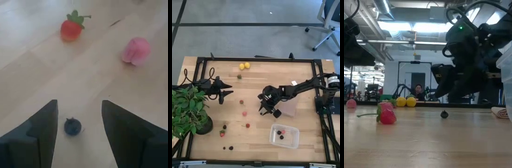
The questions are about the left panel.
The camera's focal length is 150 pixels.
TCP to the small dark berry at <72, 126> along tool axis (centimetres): 2
